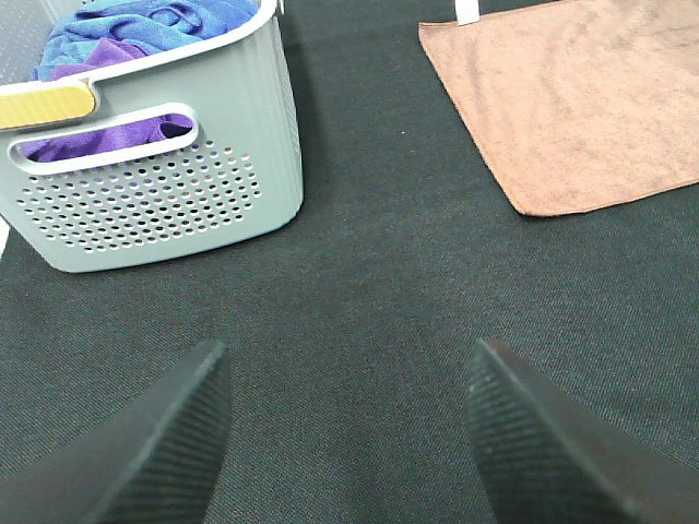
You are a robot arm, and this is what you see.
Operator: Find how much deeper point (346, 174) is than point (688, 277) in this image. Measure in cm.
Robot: About 10.7 centimeters
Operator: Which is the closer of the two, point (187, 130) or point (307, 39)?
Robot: Point (187, 130)
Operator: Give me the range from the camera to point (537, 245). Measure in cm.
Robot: About 43.8 centimeters
